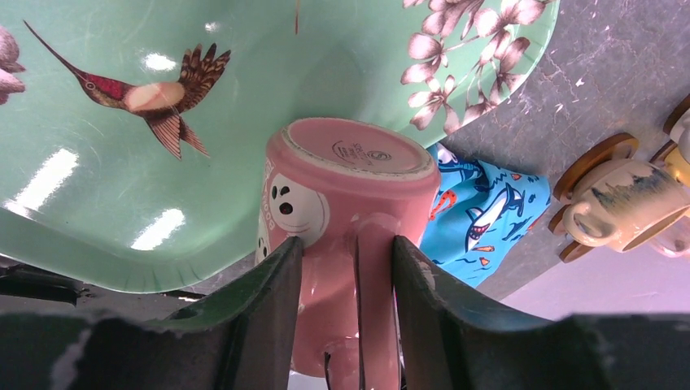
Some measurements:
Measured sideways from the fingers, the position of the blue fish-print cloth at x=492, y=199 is 0.118 metres to the right.
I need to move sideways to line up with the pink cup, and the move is 0.003 metres to the right.
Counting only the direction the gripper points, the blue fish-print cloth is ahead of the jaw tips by 0.098 metres.
